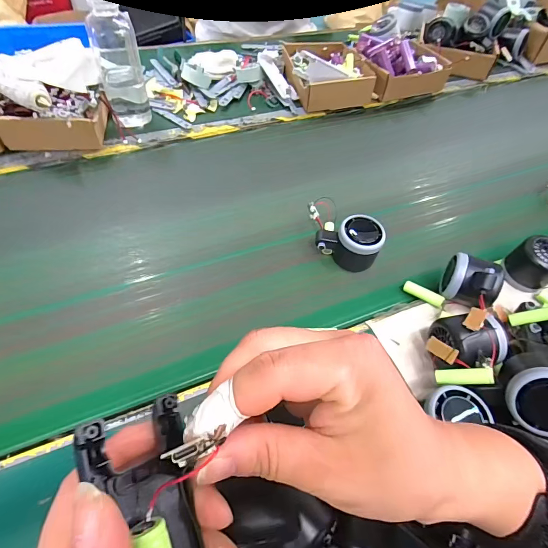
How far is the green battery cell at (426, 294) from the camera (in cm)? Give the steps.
Edge pixels: (403, 284), (443, 304)
Actual size ≈ 5.6 cm
Apparent size = √((443 − 403)² + (304 − 284)²) = 45 px
Focal length ≈ 350 px
Distance = focal length × actual size ÷ apparent size = 350 × 5.6 ÷ 45 = 43.6 cm
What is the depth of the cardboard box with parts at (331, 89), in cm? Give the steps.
Edge pixels: (286, 77), (376, 77)
Actual size ≈ 17.5 cm
Apparent size = 376 − 286 = 90 px
Distance = focal length × actual size ÷ apparent size = 350 × 17.5 ÷ 90 = 68.1 cm
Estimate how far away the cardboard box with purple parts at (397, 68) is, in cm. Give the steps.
Edge pixels: (367, 63), (451, 63)
Actual size ≈ 16.9 cm
Apparent size = 451 − 367 = 84 px
Distance = focal length × actual size ÷ apparent size = 350 × 16.9 ÷ 84 = 70.4 cm
